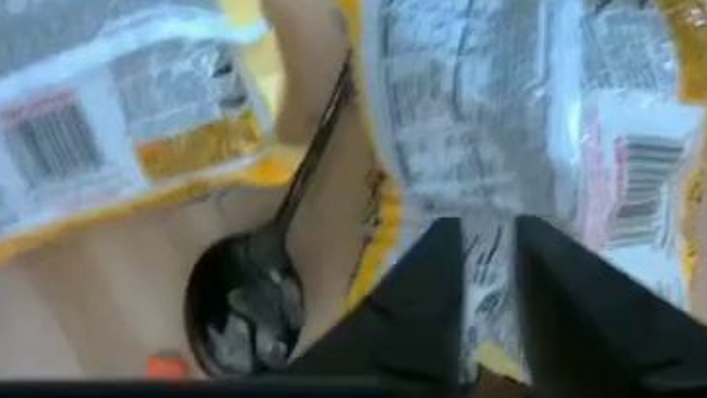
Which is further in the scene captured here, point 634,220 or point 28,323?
point 28,323

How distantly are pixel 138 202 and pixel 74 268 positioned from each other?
0.07m

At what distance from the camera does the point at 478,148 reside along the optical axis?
16.3 centimetres

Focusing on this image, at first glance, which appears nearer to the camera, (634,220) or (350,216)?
(634,220)

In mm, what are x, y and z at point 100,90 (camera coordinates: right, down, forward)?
(-76, -33, 201)

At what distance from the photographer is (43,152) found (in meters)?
0.21

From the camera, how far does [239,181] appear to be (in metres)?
0.21

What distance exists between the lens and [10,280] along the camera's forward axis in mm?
273

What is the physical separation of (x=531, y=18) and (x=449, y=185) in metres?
0.05

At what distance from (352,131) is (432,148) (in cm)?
5.6

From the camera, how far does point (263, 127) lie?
0.676 ft

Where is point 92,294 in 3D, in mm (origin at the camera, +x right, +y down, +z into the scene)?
(-99, 36, 263)

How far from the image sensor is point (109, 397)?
3.9cm

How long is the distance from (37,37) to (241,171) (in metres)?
0.07

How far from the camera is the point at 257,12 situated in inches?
8.22

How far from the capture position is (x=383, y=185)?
18.3 cm

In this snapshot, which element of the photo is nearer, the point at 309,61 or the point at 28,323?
the point at 309,61
